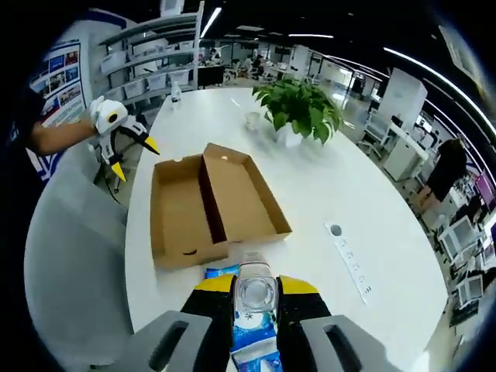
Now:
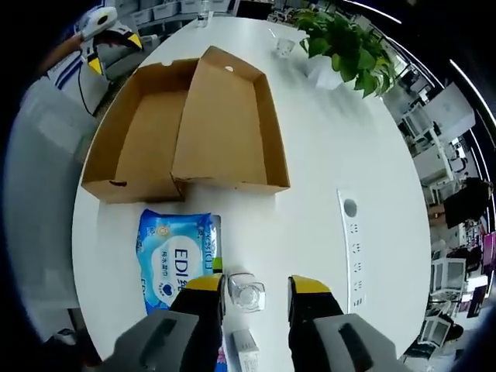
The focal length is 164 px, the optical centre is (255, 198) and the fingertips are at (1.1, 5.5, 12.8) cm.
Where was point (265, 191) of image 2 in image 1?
[277, 238]
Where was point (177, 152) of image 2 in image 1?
[225, 226]
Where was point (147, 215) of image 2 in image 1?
[212, 270]
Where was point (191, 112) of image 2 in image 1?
[220, 199]
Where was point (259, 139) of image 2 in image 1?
[261, 205]
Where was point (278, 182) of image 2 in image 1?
[284, 230]
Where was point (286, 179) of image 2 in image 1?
[288, 227]
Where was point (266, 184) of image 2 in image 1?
[277, 233]
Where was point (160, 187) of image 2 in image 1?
[213, 251]
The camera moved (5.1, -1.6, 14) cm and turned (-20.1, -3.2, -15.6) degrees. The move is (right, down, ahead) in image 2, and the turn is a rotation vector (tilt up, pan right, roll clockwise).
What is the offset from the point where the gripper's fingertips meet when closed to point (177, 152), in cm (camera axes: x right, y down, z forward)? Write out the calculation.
Match in image 1: (225, 226)
Lens distortion: too large to triangulate
Depth ≈ 16.7 cm
Right of the camera ≈ -8.9 cm
Down from the camera ≈ -5.4 cm
From the fingertips = (right, down, depth) - fingertips = (-8.9, -5.4, 16.7) - (1.1, 5.5, 12.8) = (-10.0, -10.9, 3.9) cm
Between the fingers? no
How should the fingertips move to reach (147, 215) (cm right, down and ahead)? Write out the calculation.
Match in image 1: (212, 270)
Lens distortion: too large to triangulate
Depth ≈ 18.4 cm
Right of the camera ≈ -14.3 cm
Down from the camera ≈ 2.2 cm
From the fingertips = (right, down, depth) - fingertips = (-14.3, 2.2, 18.4) - (1.1, 5.5, 12.8) = (-15.4, -3.3, 5.6) cm
Between the fingers? no
